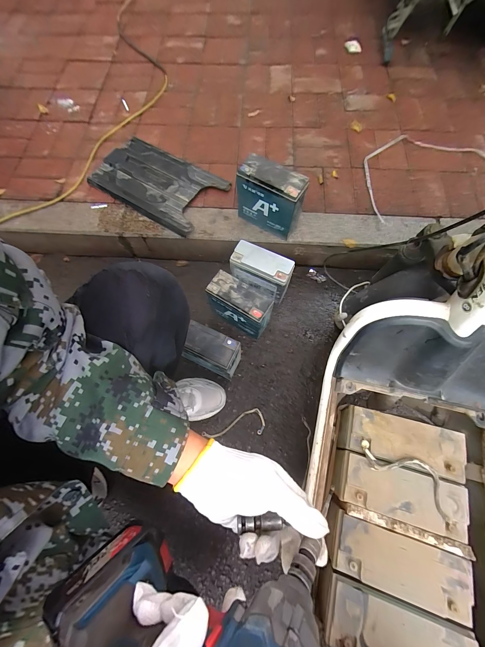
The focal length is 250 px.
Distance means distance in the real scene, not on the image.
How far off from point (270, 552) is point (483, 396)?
39.4cm

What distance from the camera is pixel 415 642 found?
0.318 meters

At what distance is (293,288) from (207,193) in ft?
1.386

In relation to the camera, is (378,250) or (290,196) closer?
(290,196)

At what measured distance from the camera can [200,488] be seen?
271mm

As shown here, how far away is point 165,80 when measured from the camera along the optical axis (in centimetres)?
95.5

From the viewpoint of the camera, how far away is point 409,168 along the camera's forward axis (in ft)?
2.774

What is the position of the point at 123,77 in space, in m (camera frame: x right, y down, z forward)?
(-0.474, -0.978, 0.981)

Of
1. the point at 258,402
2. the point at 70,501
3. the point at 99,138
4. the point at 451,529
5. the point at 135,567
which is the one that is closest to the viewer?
the point at 135,567

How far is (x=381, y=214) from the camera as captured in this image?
0.795 m

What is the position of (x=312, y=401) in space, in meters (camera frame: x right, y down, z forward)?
(0.204, 0.228, 0.721)

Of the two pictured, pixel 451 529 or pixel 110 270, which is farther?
pixel 451 529

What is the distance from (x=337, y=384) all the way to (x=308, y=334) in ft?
1.171

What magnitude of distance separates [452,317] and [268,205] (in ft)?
1.697

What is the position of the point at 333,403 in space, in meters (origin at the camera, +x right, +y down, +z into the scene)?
(0.168, 0.147, 0.454)

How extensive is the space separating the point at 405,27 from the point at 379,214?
897mm

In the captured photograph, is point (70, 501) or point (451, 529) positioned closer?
point (70, 501)

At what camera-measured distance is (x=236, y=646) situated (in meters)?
0.169

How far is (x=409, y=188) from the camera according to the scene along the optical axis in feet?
2.665

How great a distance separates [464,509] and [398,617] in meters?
0.172

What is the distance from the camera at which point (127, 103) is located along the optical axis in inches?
37.35

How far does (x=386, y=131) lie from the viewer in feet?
2.930

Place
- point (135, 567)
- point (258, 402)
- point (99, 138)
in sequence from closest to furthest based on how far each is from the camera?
1. point (135, 567)
2. point (258, 402)
3. point (99, 138)
